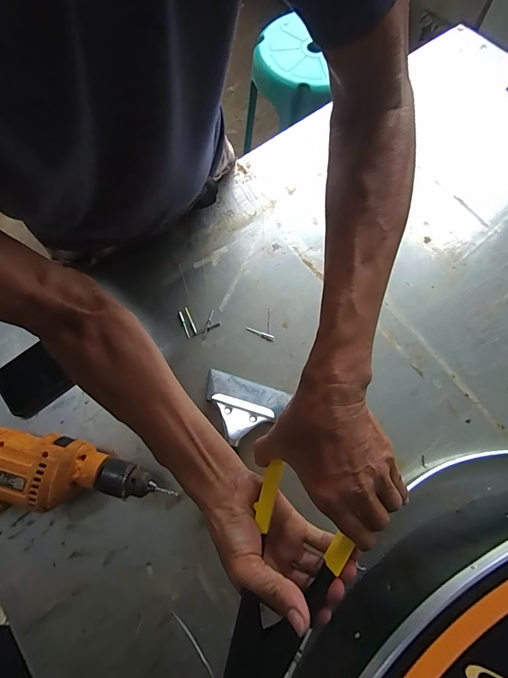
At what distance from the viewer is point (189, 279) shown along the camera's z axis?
1.877 ft

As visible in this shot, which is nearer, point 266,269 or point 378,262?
point 378,262

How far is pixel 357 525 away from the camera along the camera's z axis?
29.3cm

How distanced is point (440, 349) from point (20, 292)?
0.521m

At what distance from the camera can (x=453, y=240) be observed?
1.877ft

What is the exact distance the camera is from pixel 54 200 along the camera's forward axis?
0.284 meters

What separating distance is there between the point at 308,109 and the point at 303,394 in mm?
751

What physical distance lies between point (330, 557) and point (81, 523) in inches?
13.05

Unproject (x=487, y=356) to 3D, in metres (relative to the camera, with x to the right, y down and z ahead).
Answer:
(0.344, 0.024, 0.517)

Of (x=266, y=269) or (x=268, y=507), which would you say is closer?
(x=268, y=507)

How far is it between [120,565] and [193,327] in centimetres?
32.5

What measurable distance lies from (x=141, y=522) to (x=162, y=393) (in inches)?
8.77

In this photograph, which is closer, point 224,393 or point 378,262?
point 378,262

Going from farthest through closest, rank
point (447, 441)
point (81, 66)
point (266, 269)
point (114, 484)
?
1. point (266, 269)
2. point (447, 441)
3. point (114, 484)
4. point (81, 66)

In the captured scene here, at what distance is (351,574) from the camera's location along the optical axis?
12.21 inches

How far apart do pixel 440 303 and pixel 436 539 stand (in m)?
0.326

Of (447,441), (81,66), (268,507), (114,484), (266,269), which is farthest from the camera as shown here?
(266,269)

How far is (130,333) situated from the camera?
366mm

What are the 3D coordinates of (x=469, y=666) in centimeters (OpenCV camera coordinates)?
(17.2, 26.0, 28.4)

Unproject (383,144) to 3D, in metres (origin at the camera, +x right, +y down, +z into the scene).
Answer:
(0.098, -0.147, 0.264)

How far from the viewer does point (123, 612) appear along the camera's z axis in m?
0.441

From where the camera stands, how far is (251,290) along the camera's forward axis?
1.856ft

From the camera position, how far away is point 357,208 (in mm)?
268
